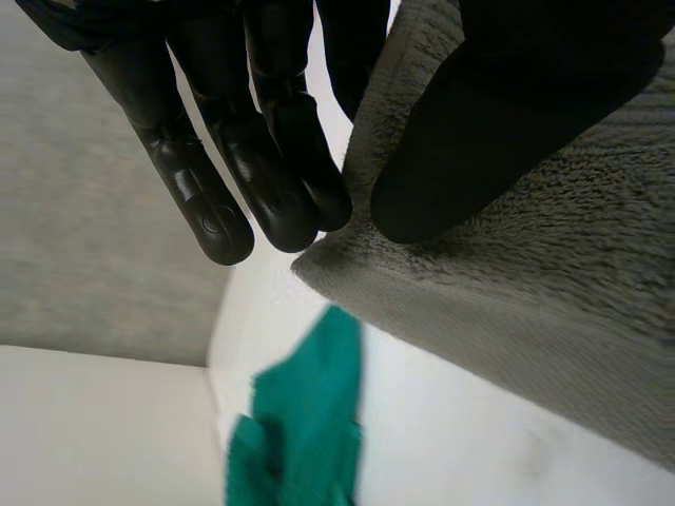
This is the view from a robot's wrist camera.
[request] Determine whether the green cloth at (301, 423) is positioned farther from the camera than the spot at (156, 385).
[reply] No.
